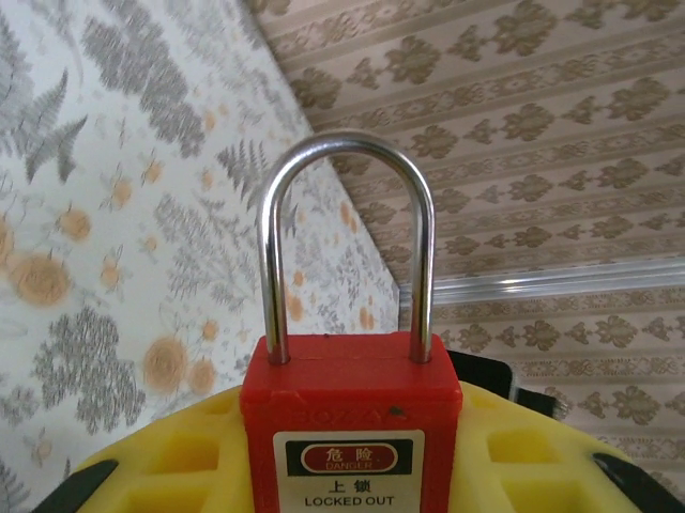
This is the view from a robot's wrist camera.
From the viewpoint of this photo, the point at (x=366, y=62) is 54.6 centimetres away.
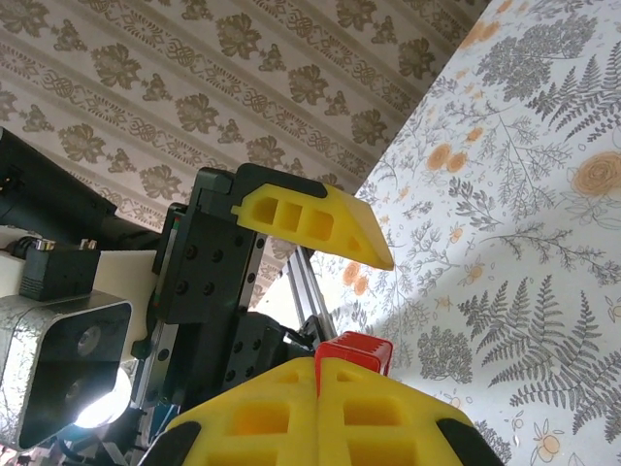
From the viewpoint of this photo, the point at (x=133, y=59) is 58.7 centimetres away.
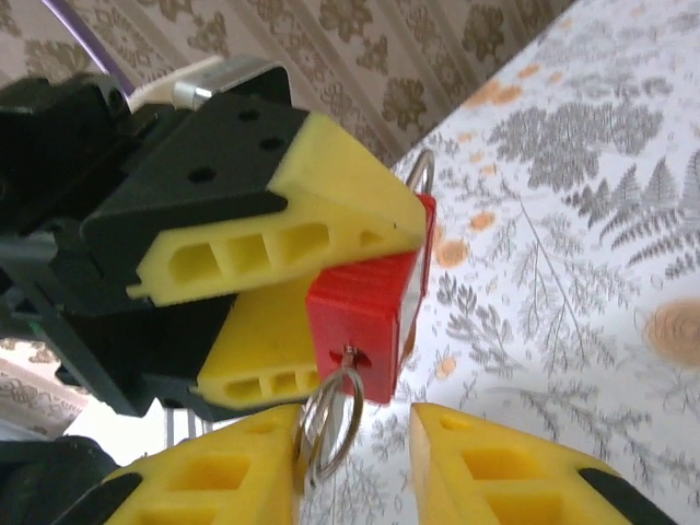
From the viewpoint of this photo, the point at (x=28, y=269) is 8.4 centimetres away.
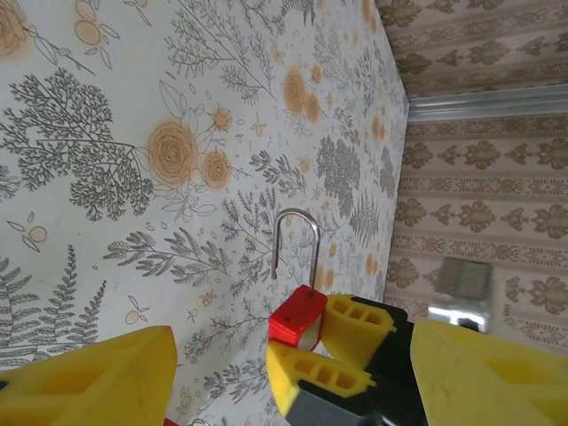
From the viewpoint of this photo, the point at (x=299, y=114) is 36.3 centimetres away.
